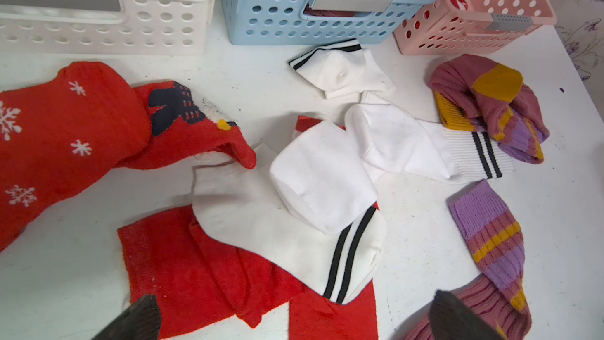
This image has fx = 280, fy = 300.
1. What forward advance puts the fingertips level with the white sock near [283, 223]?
Approx. 11.5 centimetres
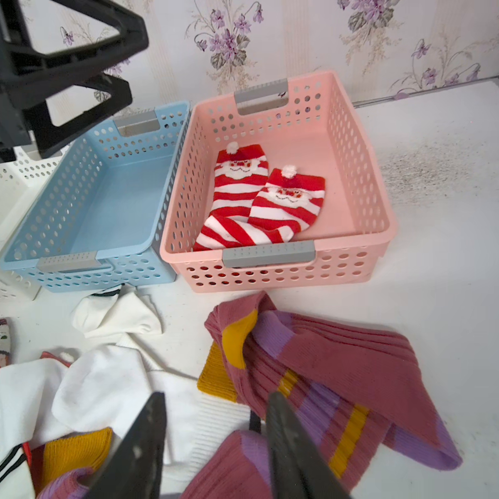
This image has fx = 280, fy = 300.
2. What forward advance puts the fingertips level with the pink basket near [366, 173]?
Approx. 22.3 centimetres
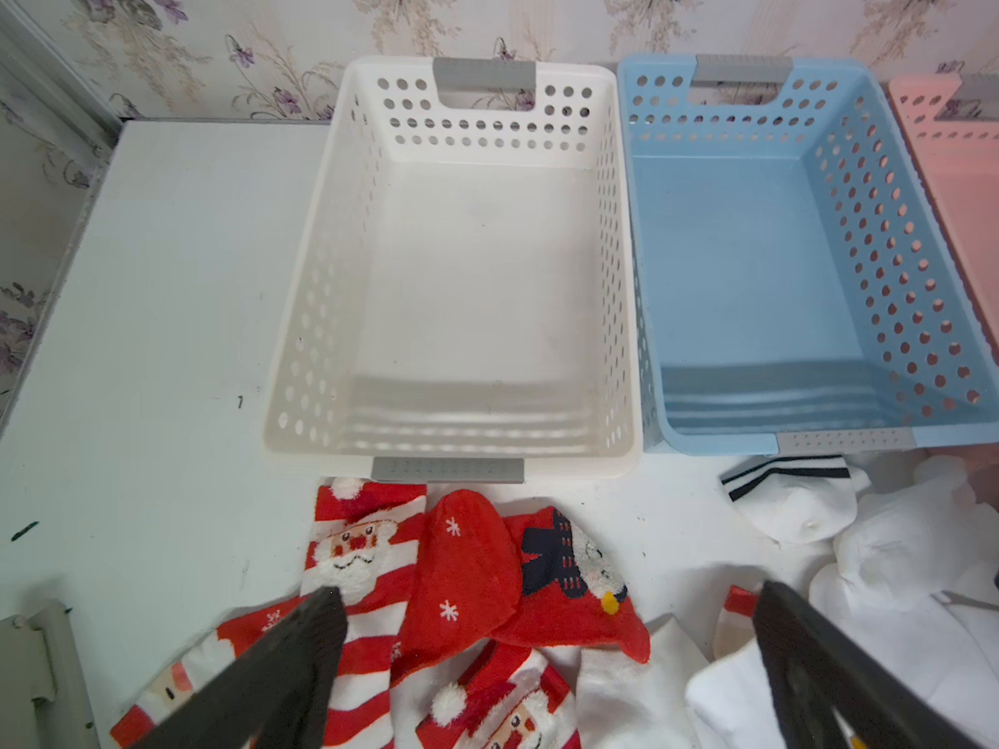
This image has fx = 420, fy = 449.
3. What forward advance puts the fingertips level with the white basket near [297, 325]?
Approx. 17.3 centimetres
